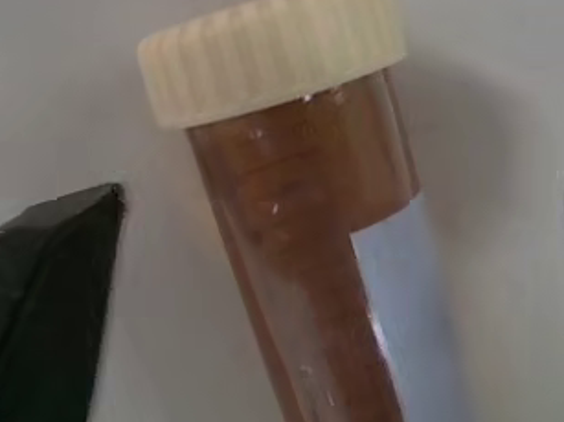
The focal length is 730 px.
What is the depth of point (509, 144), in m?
0.124
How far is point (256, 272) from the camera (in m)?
0.106
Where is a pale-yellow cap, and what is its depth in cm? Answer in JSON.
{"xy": [285, 46], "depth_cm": 9.4}
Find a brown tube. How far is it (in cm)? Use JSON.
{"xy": [311, 178], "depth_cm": 9.9}
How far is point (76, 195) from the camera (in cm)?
10.0
